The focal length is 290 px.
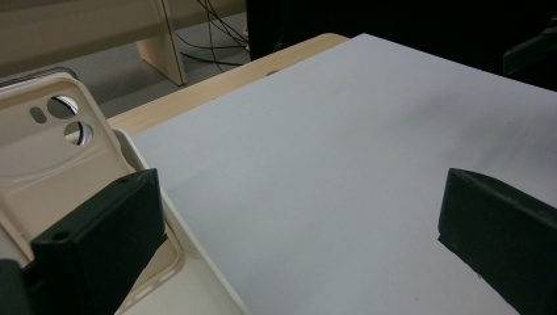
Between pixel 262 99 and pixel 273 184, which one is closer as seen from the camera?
pixel 273 184

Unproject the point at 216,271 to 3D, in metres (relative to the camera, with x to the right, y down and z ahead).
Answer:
(-0.031, 0.057, 0.142)

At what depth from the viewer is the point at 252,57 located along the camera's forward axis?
168.7 cm

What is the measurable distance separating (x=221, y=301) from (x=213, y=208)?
97 millimetres

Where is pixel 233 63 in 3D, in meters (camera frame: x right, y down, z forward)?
(-0.310, -0.651, 1.966)

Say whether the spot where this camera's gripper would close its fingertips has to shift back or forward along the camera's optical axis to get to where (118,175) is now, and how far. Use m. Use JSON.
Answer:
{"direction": "forward", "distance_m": 0.106}

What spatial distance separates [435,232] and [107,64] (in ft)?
7.642

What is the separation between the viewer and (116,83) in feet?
6.012

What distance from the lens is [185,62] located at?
1.989 meters

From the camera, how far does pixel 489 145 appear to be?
365mm

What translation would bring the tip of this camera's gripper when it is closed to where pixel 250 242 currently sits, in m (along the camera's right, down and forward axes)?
(-0.035, 0.071, 0.151)

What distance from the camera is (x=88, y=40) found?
4.467 ft

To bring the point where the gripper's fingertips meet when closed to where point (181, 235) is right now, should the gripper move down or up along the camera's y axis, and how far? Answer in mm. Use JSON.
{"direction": "down", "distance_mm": 45}

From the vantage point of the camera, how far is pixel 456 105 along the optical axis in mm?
427

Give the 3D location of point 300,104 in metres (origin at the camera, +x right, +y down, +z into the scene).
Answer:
(0.033, -0.081, 0.430)

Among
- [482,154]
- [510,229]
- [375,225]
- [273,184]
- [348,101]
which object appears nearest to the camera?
[510,229]

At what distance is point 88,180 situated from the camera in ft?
0.689

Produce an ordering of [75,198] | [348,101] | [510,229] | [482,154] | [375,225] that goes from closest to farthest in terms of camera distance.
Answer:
[510,229]
[75,198]
[375,225]
[482,154]
[348,101]

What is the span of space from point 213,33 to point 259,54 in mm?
847

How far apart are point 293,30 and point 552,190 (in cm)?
138.0

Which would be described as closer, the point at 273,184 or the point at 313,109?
the point at 273,184

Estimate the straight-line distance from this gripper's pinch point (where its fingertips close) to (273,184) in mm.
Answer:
204

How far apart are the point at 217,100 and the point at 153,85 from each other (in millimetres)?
1578

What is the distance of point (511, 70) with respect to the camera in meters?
0.299

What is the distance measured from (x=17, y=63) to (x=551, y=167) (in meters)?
1.762

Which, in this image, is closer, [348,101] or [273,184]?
[273,184]

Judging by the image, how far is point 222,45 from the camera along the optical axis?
217.8 centimetres
